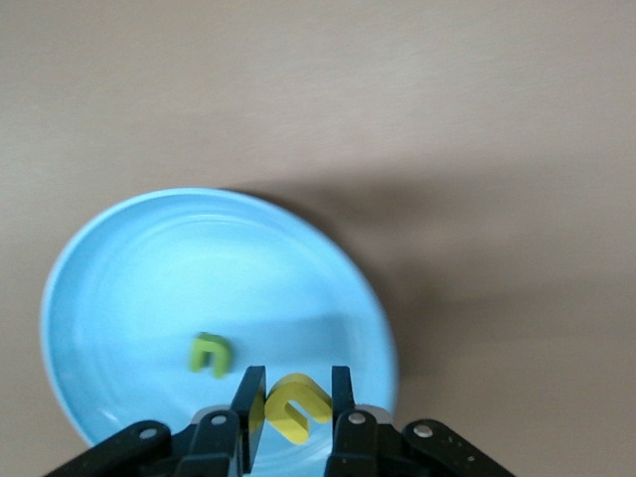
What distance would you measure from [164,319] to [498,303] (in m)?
0.187

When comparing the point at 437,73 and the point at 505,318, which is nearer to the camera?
the point at 437,73

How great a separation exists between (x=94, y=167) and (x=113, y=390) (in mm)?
132

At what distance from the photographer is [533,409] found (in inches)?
8.58

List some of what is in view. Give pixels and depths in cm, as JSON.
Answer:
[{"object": "blue plate", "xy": [200, 269], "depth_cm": 21.2}]

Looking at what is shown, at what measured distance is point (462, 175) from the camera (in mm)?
192

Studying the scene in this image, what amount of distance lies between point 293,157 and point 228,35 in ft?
0.220

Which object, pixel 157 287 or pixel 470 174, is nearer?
pixel 470 174

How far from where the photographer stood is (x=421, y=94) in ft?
0.607

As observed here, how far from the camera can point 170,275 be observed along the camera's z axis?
0.706ft

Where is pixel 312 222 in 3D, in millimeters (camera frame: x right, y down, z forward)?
(-5, -11, 205)

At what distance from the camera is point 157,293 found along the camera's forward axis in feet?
0.719

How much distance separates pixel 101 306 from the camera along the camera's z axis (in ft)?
0.723

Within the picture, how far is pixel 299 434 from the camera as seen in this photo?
14.8cm

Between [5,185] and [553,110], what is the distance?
0.972 ft

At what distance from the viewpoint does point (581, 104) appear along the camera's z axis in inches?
7.03

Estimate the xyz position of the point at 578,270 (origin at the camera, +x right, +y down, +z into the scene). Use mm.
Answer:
(133, 14, 197)
